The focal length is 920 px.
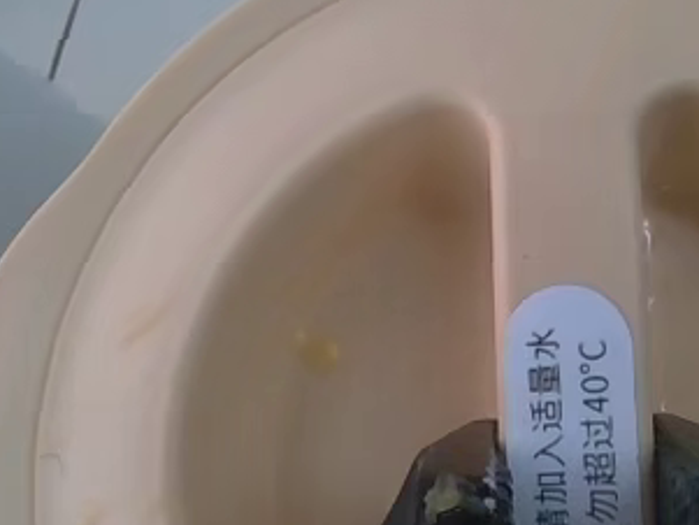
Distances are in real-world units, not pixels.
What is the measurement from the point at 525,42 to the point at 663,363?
0.137ft

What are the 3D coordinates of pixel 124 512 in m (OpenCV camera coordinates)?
(-0.024, 0.027, 0.098)

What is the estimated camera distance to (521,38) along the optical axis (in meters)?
0.105

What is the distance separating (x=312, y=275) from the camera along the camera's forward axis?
0.114m

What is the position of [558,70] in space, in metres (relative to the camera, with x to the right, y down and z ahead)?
(0.023, -0.021, 0.103)

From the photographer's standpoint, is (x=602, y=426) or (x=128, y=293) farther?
(x=128, y=293)

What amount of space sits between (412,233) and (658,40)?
1.44 inches

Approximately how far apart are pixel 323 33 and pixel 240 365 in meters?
0.040

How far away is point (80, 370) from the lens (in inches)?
4.13

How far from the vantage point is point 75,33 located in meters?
0.336

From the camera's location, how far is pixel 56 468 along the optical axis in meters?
0.102

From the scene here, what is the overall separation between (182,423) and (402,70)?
4.6cm

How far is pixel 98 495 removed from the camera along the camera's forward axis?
0.326ft

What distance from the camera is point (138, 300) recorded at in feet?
0.346

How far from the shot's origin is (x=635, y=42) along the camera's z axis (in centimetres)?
10.3

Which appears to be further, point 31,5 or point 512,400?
point 31,5

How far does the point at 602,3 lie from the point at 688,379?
4.6 cm

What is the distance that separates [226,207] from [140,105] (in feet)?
0.056

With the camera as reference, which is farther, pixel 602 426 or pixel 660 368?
pixel 660 368

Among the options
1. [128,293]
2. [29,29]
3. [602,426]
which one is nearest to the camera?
[602,426]

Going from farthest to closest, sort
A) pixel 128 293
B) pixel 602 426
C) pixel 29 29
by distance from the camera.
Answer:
pixel 29 29 → pixel 128 293 → pixel 602 426

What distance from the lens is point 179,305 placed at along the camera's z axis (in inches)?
4.10

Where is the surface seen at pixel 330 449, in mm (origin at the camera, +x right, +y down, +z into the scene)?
(-2, 23, 113)
